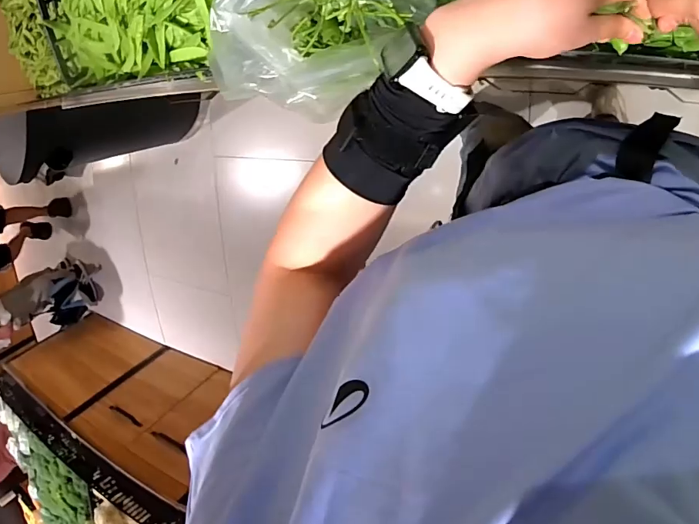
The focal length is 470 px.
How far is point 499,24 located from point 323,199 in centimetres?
16.2

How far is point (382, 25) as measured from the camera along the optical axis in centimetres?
35.2

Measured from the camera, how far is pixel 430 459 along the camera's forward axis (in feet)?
0.572

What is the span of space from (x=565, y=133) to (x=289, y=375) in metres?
0.310

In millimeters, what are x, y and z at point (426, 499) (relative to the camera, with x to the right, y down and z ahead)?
(24, 92, 165)

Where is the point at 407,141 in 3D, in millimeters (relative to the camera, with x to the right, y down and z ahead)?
(35, -75, 287)

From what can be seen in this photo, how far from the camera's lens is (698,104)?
3.076ft

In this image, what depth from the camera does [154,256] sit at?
7.647 feet

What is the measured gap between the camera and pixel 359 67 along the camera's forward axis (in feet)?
1.047

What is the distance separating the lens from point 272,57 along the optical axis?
1.029ft

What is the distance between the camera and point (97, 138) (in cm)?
144.9

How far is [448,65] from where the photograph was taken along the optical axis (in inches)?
10.00

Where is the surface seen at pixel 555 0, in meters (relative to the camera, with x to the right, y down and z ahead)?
(0.112, -0.151, 0.222)

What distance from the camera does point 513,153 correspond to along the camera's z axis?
394mm
